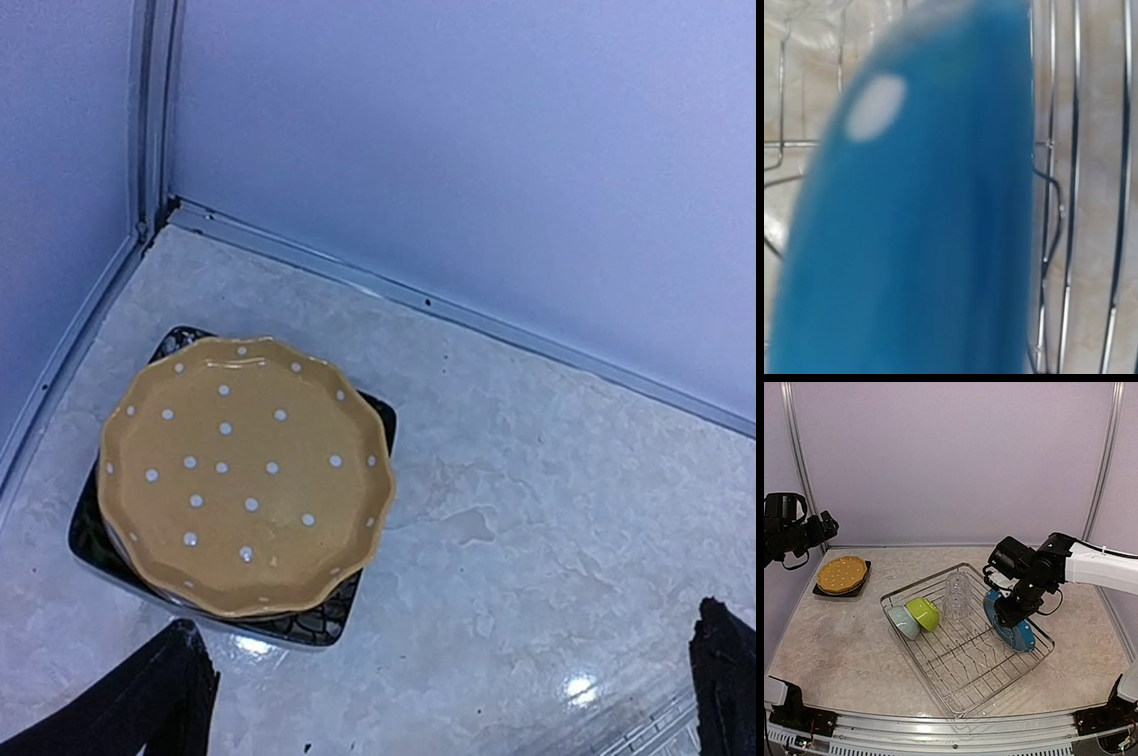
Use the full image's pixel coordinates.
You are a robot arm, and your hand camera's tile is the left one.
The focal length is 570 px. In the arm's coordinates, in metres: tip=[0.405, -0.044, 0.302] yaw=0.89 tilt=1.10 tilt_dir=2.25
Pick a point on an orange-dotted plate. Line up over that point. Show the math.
Orange-dotted plate: at (244, 471)
Spot straight below the gripper: (277, 692)
Offset right in the image ≈ -0.037 m
Offset up in the image ≈ 0.138 m
Image right, in the arm's axes = (cos(yaw), sin(yaw)) = (cos(0.89), sin(0.89)) = (0.629, 0.777)
Image up, in the arm's axes = (-sin(yaw), cos(yaw)) = (-0.777, 0.629)
Move = offset right · image right + offset up · image up = -0.037 · (0.629, 0.777) + 0.138 · (-0.777, 0.629) = (-0.130, 0.058) m
Goal = tip + move = (0.405, -0.044) + (-0.130, 0.058) = (0.275, 0.014) m
Distance to move = √((-0.130)² + 0.058²) = 0.142 m
Lined up to begin with (within 0.02 m)? 0.142 ≥ 0.02, so no
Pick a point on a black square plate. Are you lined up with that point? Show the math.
Black square plate: at (319, 629)
Spot straight below the gripper: (277, 692)
Offset right in the image ≈ 0.022 m
Offset up in the image ≈ 0.042 m
Image right, in the arm's axes = (cos(yaw), sin(yaw)) = (cos(0.89), sin(0.89)) = (0.629, 0.777)
Image up, in the arm's axes = (-sin(yaw), cos(yaw)) = (-0.777, 0.629)
Move = offset right · image right + offset up · image up = 0.022 · (0.629, 0.777) + 0.042 · (-0.777, 0.629) = (-0.019, 0.044) m
Goal = tip + move = (0.405, -0.044) + (-0.019, 0.044) = (0.386, 0.000) m
Distance to move = √((-0.019)² + 0.044²) = 0.048 m
Lined up (within 0.02 m)? 0.048 ≥ 0.02, so no
